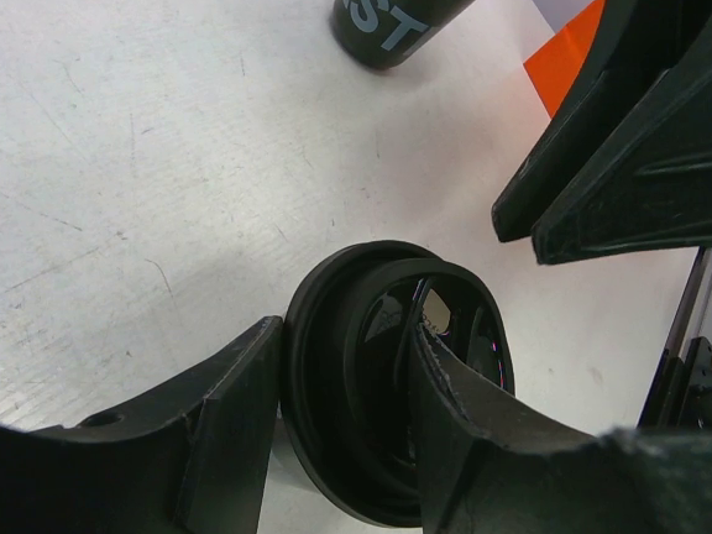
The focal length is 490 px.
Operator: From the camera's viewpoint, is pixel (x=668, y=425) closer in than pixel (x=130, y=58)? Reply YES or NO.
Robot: NO
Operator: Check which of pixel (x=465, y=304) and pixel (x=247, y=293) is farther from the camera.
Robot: Pixel (x=247, y=293)
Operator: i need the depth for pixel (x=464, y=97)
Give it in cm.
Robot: 41.2 centimetres
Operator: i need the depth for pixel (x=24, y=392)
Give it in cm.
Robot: 17.5 centimetres
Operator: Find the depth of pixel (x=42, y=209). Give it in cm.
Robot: 20.1 centimetres
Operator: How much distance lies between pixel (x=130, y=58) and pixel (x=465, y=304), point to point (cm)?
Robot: 21.2 centimetres
